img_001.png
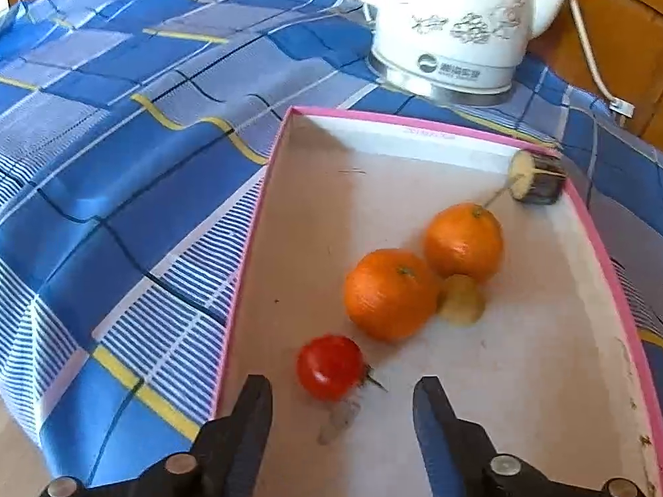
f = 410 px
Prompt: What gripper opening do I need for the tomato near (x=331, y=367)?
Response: Around 1.0 inches across.

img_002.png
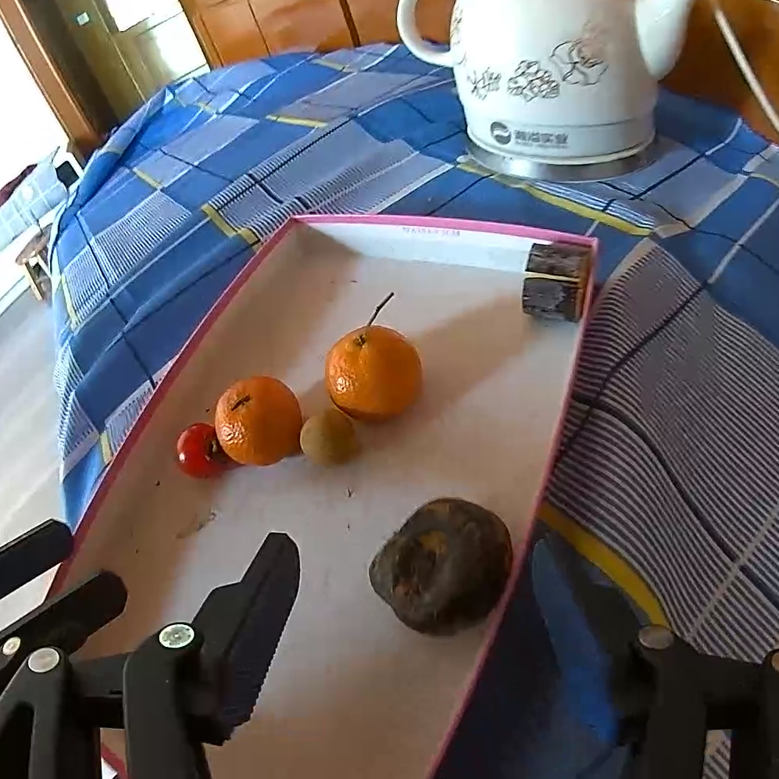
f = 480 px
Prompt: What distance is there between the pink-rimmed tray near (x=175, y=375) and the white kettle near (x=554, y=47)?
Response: I get 11.2 inches.

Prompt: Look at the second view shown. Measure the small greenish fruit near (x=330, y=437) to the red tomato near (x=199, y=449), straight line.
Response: That's roughly 2.5 inches.

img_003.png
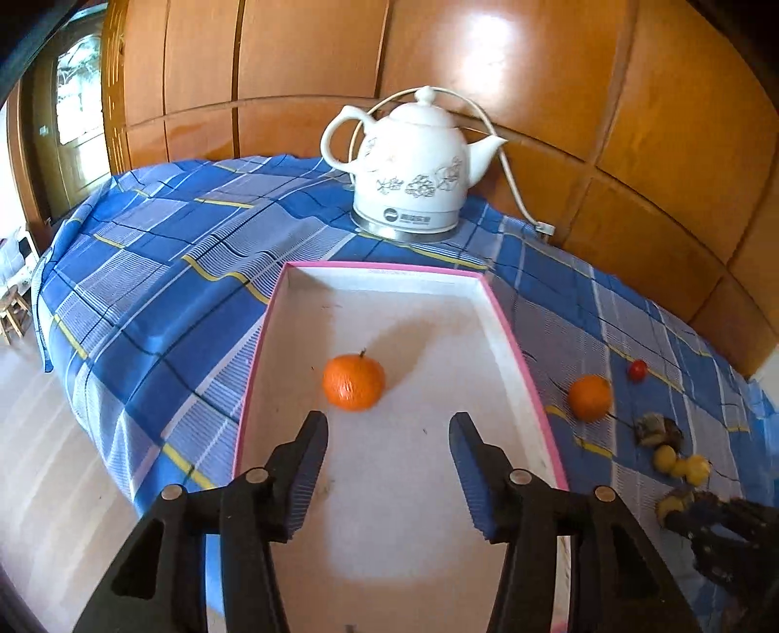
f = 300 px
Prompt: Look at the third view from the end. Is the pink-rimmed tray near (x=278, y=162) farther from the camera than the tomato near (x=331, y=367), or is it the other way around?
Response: Looks like the pink-rimmed tray.

